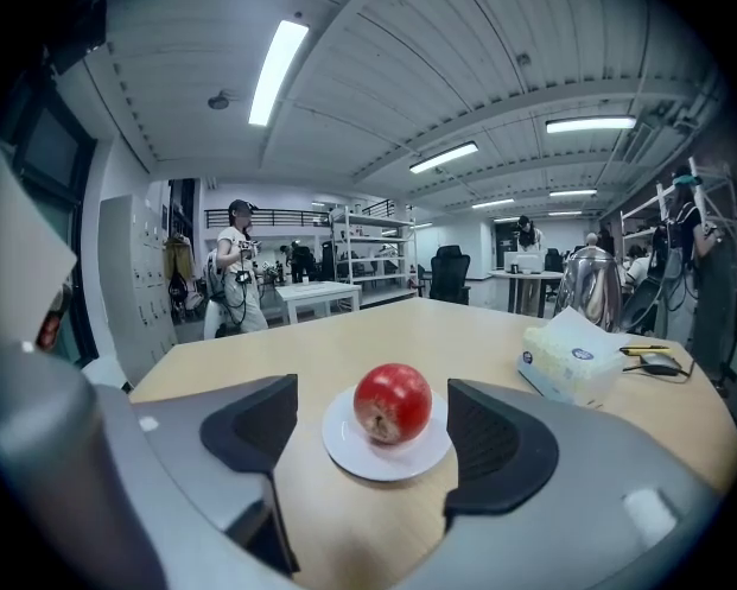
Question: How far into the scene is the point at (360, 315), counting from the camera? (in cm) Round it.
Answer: 61

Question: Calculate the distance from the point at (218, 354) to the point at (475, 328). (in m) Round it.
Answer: 0.64

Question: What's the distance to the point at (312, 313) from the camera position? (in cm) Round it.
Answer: 308

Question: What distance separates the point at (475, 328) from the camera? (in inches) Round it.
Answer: 16

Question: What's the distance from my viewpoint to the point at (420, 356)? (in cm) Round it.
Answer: 32

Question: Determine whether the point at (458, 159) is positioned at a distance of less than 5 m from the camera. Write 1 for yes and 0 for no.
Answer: 1

